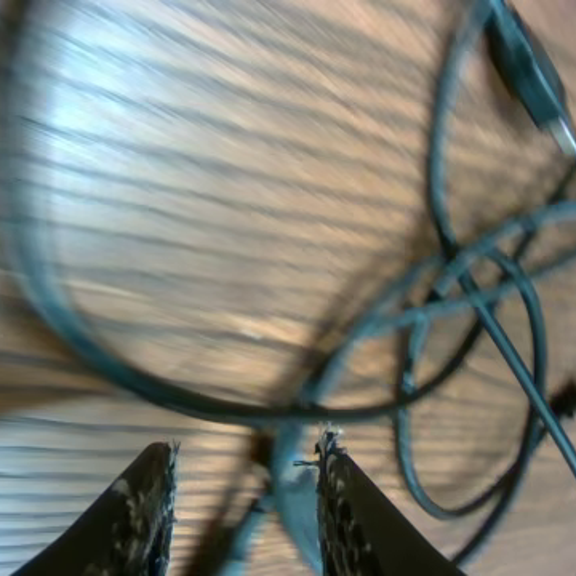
Input: Find the gripper displacement, left-right and up-down in the camera view, that aligns it with the small plug seen at (524, 63). Roughly is fine.
Output: right by 0.08 meters / up by 0.07 meters
Input: How far forward, along the gripper's axis, is the small plug seen at (524, 63) from the tips of the jaws? Roughly is fine.
Output: around 0.09 meters
